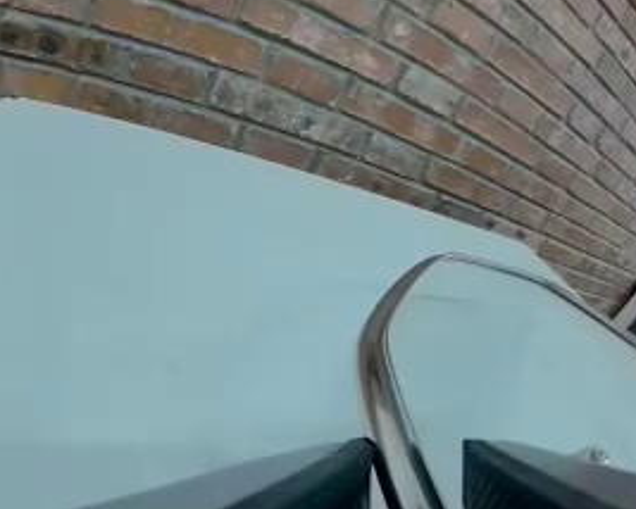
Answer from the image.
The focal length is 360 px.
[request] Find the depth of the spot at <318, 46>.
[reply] 19.3 in.
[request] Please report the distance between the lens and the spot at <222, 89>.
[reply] 19.9 in.
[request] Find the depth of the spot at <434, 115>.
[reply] 22.5 in.
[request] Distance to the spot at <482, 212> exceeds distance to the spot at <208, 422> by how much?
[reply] 21.8 in.
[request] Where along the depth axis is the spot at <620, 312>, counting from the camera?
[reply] 44.0 in.
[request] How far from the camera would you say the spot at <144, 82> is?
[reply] 19.0 in.
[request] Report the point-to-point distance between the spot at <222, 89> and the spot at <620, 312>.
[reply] 61.3 in.
